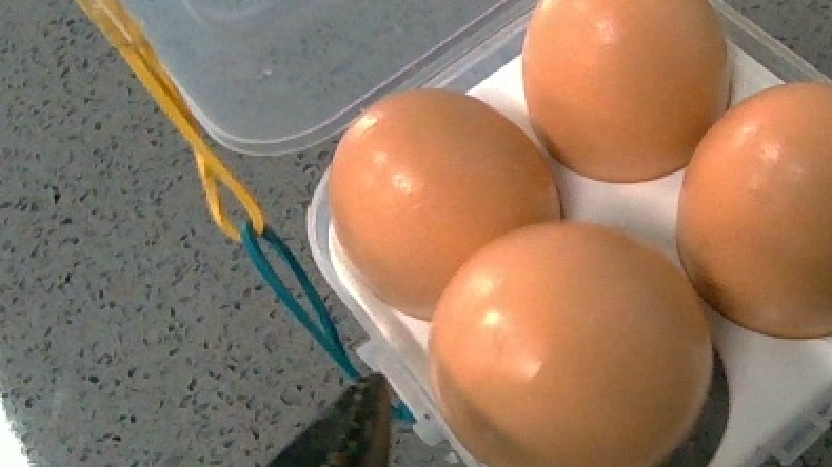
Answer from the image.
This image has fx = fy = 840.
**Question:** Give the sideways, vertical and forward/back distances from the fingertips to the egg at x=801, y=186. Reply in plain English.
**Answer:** My fingers reach the egg at x=801, y=186 once I move 3.4 cm to the right, 0.7 cm up and 4.2 cm forward.

